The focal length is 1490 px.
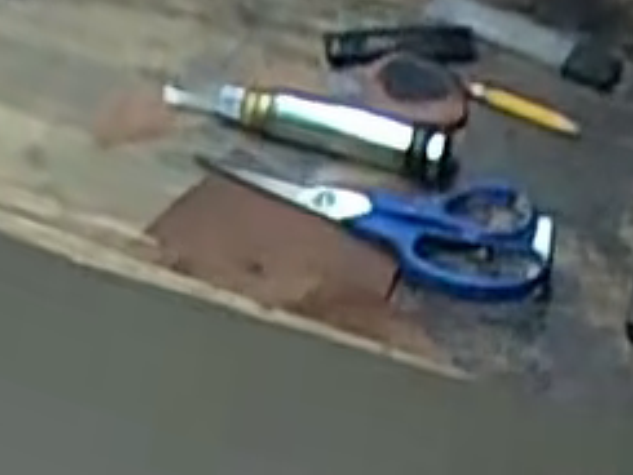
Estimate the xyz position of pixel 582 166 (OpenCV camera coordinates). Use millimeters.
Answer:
(137, -36, 764)

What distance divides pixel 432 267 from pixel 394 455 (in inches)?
3.43

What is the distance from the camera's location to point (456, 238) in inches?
26.92

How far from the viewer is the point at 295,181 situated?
725mm

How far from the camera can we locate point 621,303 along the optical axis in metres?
0.686

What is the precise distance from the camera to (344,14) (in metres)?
0.800

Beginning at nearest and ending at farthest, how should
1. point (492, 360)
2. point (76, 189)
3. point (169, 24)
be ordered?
point (492, 360) → point (76, 189) → point (169, 24)

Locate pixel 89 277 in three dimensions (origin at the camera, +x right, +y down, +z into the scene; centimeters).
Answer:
(-10.0, 1.7, 65.9)

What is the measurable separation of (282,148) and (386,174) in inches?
2.10

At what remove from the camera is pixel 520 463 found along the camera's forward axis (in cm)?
65.2

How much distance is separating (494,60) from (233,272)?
0.208 m

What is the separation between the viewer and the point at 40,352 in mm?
706

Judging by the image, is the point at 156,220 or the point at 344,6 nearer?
the point at 156,220

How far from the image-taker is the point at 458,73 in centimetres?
75.7

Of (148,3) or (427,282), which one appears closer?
(427,282)

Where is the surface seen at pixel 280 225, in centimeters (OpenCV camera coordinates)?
(-1.7, -0.6, 70.4)

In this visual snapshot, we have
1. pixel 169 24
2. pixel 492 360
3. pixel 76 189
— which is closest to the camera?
pixel 492 360

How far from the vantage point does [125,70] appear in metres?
0.776

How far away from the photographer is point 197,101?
752mm

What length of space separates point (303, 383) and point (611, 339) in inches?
5.50

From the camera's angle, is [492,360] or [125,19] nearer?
[492,360]

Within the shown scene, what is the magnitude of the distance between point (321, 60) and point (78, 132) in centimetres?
13.1

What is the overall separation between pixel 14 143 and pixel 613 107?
1.008ft
